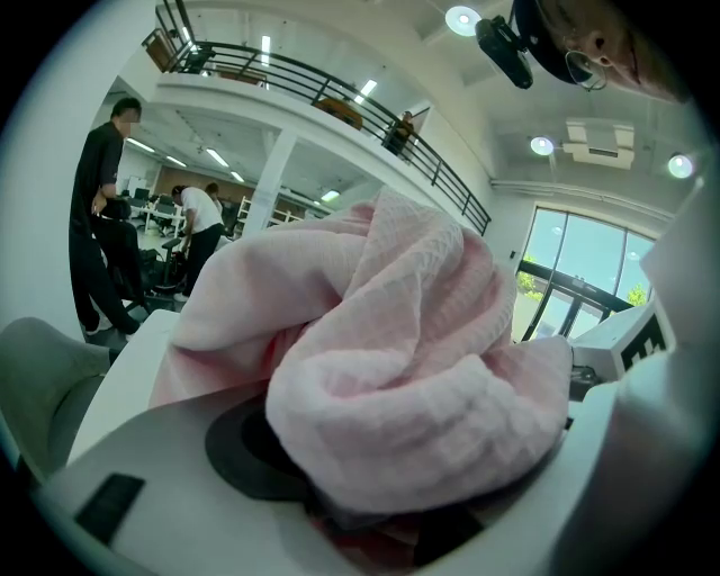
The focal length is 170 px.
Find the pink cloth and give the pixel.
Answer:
(394,361)

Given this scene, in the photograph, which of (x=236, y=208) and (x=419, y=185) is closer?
(x=419, y=185)

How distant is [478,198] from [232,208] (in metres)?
8.617

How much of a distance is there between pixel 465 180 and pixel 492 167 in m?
1.412

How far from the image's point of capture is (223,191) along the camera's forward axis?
5.157 metres

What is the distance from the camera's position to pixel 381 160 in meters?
2.259

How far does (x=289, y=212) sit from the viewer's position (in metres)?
6.419

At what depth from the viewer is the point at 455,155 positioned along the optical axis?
121.13 inches

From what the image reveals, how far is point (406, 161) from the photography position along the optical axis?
264.9 cm

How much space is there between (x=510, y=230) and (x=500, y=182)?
143.9 cm

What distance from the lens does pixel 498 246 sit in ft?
12.532

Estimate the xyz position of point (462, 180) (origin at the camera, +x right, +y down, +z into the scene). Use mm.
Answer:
(2602, -2678, 3372)

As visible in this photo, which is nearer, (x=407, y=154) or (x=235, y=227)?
(x=407, y=154)

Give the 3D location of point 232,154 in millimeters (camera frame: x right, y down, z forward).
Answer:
(-3231, -3473, 3087)

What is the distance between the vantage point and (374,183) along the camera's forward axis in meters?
2.725

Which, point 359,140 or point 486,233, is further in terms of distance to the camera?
point 486,233

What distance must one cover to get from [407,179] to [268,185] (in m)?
2.188

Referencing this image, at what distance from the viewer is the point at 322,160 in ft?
8.056
